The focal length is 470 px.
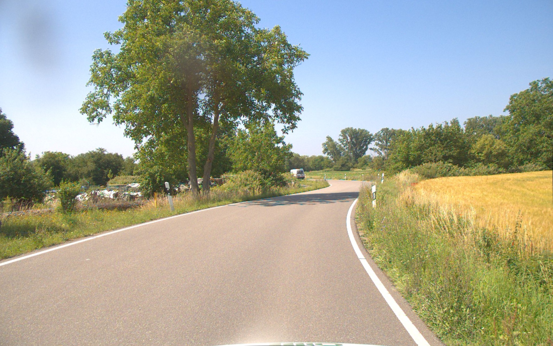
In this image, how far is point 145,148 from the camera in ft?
89.8

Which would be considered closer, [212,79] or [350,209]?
[350,209]

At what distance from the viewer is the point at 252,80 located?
26.5m

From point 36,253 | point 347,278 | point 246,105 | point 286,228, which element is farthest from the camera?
point 246,105

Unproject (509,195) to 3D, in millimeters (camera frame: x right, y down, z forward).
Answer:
(12976, 1353, 26452)

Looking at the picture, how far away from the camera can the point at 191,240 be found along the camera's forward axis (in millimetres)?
10122

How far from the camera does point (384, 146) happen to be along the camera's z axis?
65.6 metres

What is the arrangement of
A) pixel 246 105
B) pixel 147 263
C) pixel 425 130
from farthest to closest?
pixel 425 130 > pixel 246 105 > pixel 147 263

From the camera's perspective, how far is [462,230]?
981 cm

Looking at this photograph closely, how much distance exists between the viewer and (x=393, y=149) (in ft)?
222

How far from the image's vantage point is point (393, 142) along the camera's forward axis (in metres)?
64.6

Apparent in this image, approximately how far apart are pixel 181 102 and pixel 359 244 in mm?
17763

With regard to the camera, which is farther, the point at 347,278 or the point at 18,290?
the point at 347,278

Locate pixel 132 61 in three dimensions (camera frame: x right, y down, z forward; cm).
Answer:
(-771, -535, 2406)

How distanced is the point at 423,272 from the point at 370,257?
2437mm

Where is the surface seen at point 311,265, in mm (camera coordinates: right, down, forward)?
(505, 1510, 7736)

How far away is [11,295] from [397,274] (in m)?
5.25

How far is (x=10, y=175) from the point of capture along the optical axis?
124 ft

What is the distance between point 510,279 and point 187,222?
955cm

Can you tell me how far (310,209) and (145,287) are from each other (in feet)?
42.3

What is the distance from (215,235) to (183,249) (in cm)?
191

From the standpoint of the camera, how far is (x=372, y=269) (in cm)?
752
